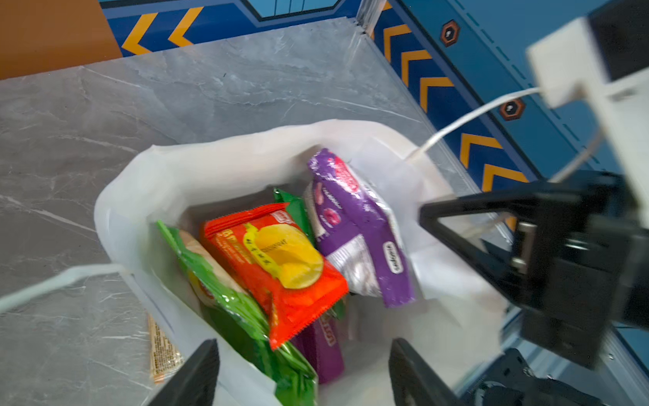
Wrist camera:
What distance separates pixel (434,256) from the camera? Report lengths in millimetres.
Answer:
211 mm
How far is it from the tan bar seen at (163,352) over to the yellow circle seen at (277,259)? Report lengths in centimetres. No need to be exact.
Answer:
25 cm
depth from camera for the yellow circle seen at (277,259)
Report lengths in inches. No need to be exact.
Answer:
8 in
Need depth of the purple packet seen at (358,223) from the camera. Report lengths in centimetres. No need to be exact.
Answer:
23 cm
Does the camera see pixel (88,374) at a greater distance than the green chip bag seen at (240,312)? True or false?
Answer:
true
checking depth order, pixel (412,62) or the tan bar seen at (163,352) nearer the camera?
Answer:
the tan bar seen at (163,352)
